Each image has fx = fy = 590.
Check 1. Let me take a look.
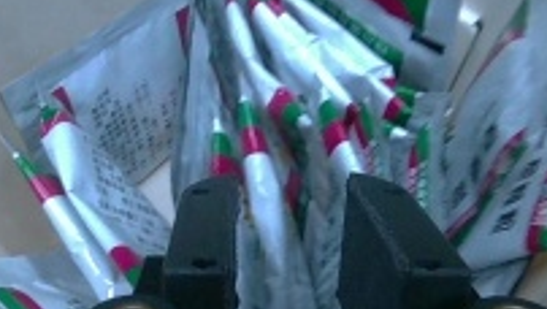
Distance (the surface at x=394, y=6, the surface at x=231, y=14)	4.6 cm
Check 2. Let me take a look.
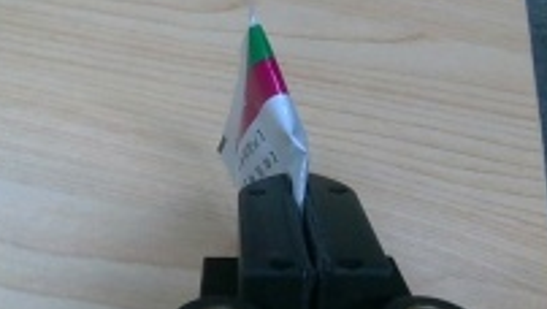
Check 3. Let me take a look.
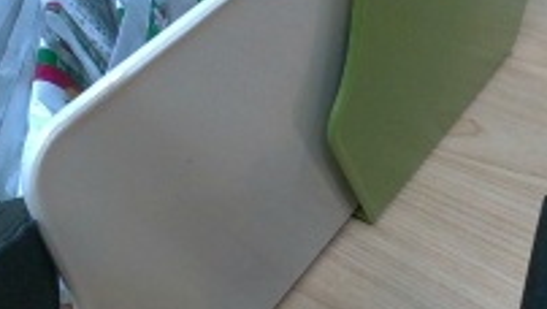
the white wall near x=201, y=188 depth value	9.9 cm
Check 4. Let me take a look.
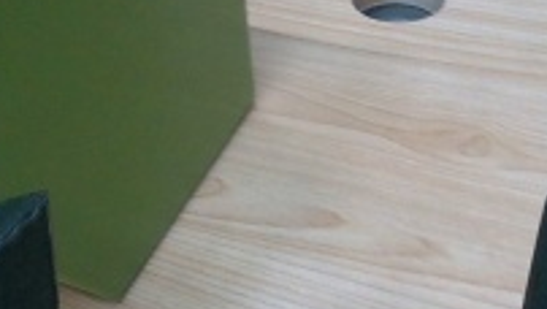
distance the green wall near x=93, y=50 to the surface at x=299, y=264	10.3 cm
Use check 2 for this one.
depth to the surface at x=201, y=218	16.8 cm
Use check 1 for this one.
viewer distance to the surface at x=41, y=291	13.3 cm
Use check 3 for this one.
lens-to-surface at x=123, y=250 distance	8.9 cm
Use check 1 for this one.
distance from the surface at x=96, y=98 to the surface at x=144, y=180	4.9 cm
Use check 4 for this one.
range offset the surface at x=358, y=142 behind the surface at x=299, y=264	4.6 cm
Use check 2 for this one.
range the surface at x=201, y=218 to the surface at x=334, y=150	4.9 cm
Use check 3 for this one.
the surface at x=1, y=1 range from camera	19.0 cm
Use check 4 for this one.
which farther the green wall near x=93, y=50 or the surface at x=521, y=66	the surface at x=521, y=66
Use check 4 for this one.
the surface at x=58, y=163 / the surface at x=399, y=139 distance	15.1 cm
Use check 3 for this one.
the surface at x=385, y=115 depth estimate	16.7 cm
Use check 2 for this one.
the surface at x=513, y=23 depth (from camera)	23.9 cm
